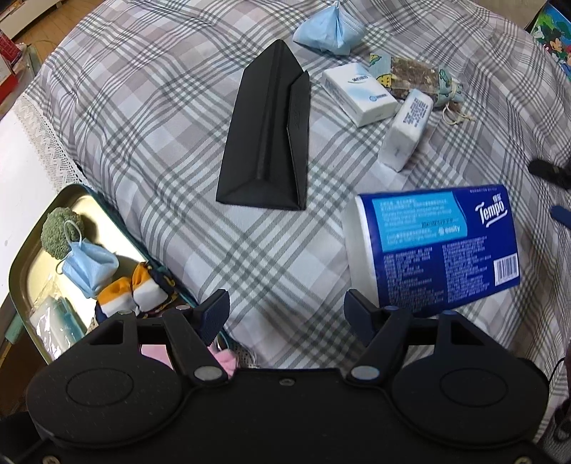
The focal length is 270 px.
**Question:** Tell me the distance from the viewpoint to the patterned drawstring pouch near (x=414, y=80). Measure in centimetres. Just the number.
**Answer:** 25.1

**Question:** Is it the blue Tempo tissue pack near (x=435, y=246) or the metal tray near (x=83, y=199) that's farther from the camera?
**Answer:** metal tray

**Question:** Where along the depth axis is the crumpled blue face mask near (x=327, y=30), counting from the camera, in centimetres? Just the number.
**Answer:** 25.4

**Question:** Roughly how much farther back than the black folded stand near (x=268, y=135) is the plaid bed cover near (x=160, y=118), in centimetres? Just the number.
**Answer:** 5.4

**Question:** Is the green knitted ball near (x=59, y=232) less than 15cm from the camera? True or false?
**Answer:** False

